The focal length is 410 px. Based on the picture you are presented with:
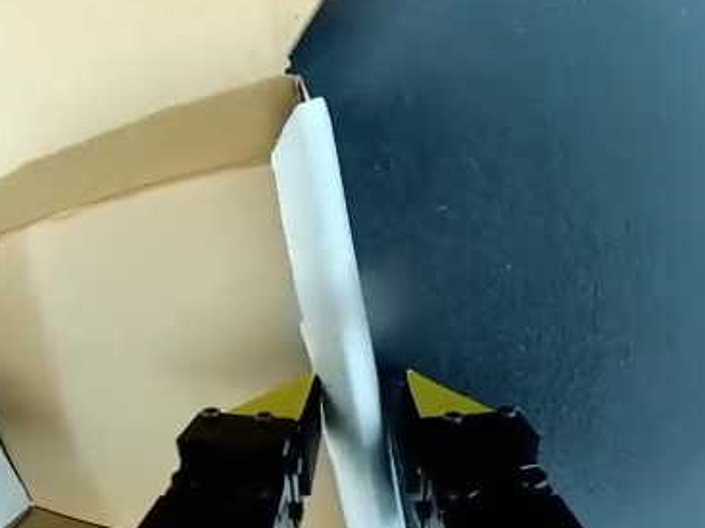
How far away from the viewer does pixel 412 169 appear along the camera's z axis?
108 mm

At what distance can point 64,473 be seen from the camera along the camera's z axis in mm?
129

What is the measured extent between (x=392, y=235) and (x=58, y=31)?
0.506ft

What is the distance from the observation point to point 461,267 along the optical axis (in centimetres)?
11.0

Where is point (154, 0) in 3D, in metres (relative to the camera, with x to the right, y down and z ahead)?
(-0.071, -0.091, 0.108)

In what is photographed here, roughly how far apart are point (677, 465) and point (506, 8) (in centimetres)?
18.6

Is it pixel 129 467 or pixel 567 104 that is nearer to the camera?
pixel 567 104

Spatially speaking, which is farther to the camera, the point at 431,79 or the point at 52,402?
the point at 52,402

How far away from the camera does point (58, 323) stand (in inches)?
4.80

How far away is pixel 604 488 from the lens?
113 millimetres

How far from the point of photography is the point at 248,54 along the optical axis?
106mm

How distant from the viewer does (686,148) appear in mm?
100

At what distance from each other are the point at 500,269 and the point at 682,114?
91mm

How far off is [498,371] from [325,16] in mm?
118

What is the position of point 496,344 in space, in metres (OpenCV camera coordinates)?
(0.041, 0.024, 0.111)

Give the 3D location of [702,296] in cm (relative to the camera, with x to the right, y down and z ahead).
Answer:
(12.4, 1.5, 10.4)

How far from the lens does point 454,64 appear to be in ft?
0.343

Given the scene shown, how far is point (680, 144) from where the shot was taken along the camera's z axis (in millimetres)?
100

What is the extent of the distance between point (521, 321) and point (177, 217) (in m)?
0.106

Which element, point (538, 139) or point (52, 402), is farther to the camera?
point (52, 402)

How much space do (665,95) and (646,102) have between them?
0.037 feet
